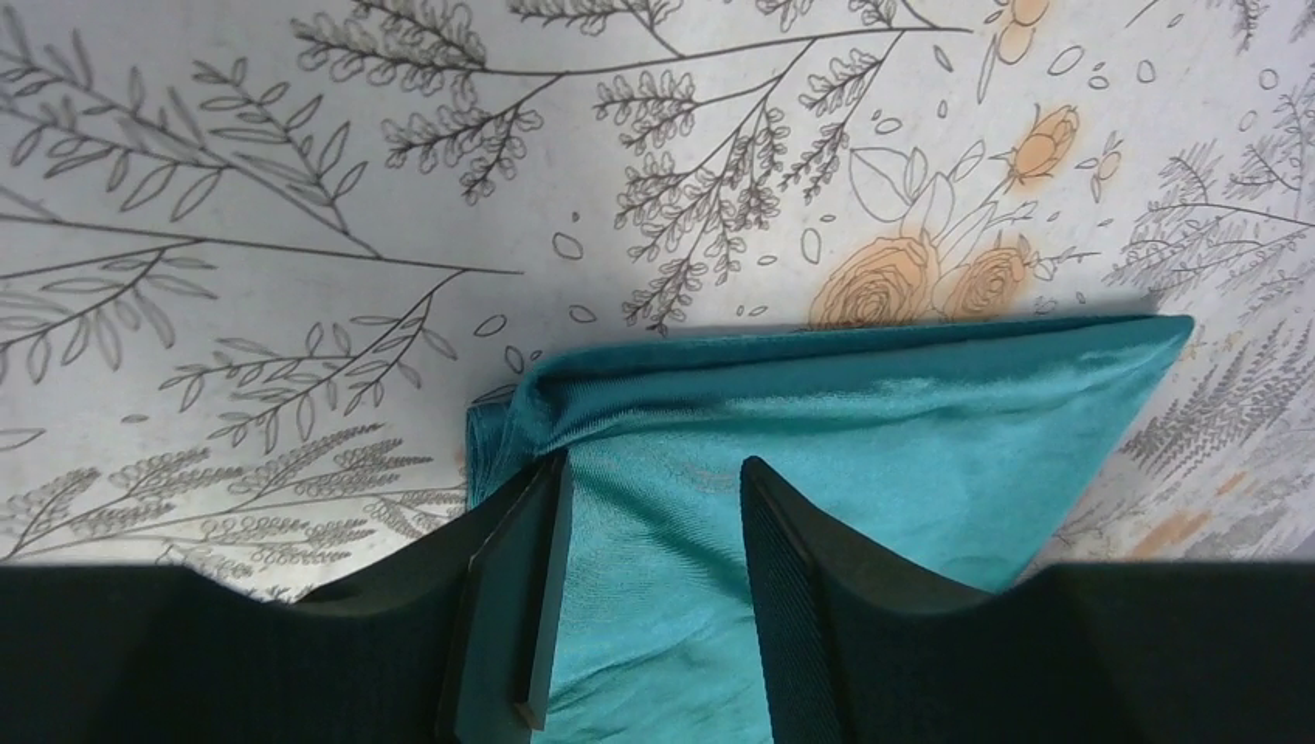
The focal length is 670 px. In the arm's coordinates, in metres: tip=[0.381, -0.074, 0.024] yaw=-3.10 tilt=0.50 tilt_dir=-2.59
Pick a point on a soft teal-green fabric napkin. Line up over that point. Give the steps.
Soft teal-green fabric napkin: pixel (938, 427)
Going straight down, the gripper lands at: (637, 442)
Error right in the picture ~ 0.098 m
Error up in the picture ~ -0.028 m (as if seen from straight overhead; perspective puts the point's pixel above the landing spot)
Picture right, in the arm's axes = (cos(yaw), sin(yaw)) = (cos(-3.10), sin(-3.10)) = (-0.999, -0.042)
Picture up, in the arm's axes = (-sin(yaw), cos(yaw)) = (0.042, -0.999)
Move = error right * picture right + error up * picture up = 0.098 * (-0.999, -0.042) + (-0.028) * (0.042, -0.999) = (-0.099, 0.024) m
New position = tip + move = (0.381, -0.074) + (-0.099, 0.024) = (0.282, -0.050) m
Length of the move = sqrt((-0.099)**2 + 0.024**2) = 0.102 m
Lined up before moving (within 0.02 m)? 0.102 >= 0.02, so no
